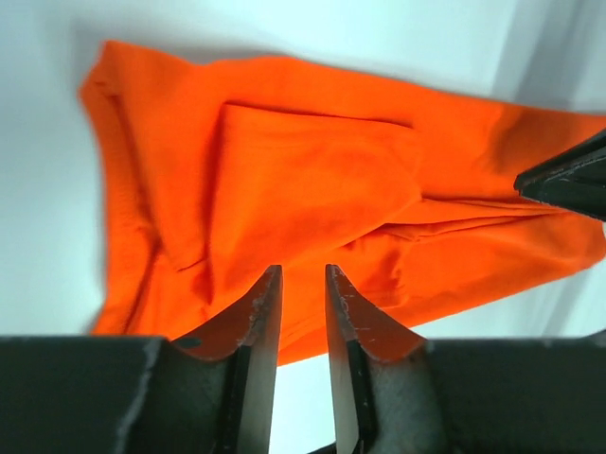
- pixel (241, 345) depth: 7.2 centimeters.
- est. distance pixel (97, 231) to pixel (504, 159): 31.9 centimeters.
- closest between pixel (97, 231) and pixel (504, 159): Pixel (97, 231).
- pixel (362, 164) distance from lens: 24.5 centimeters.
